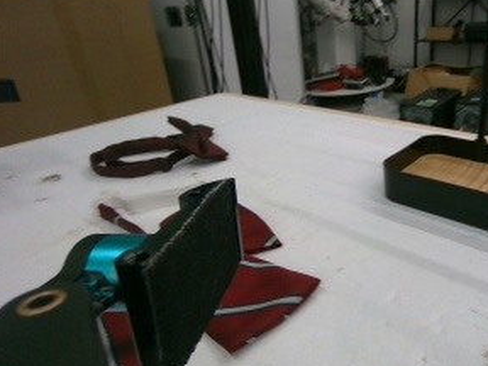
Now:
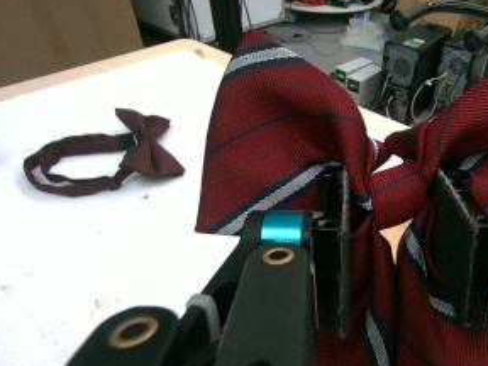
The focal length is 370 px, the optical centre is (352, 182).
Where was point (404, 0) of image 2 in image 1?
[413, 77]
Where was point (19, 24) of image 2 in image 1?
[80, 121]
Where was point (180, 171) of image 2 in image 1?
[223, 155]
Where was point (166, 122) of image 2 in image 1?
[210, 130]
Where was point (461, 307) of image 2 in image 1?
on the gripper
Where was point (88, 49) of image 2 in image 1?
hidden
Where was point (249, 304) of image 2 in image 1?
on the gripper
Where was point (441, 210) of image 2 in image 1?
on the gripper
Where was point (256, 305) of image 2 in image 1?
on the gripper
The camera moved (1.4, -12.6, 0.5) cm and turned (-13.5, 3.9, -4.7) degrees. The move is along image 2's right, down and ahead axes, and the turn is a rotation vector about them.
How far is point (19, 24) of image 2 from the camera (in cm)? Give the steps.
Match in image 1: (80, 121)
Lens distortion: small
With the camera's turn undone = (80, 121) rotated by (13.5, -3.9, 4.7) degrees = (25, -8)
Parallax in y = -8 - 24 = -32 px
Pixels from centre = -8 - 182 = -190 px
Depth = (focal length · move down - pixels from centre · move ahead) / parallax = (370 · (-12.6) - (-190) · 0.5) / (-32) = (-4662 - (-95)) / (-32) = -4567 / (-32) = 142.7 cm
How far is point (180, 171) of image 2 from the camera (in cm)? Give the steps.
Match in image 1: (223, 155)
Lens distortion: small
With the camera's turn undone = (223, 155) rotated by (13.5, -3.9, 4.7) degrees = (193, 49)
Parallax in y = 49 - 171 = -122 px
Pixels from centre = 49 - 182 = -133 px
Depth = (focal length · move down - pixels from centre · move ahead) / parallax = (370 · (-12.6) - (-133) · 0.5) / (-122) = (-4662 - (-66.5)) / (-122) = -4595.5 / (-122) = 37.7 cm
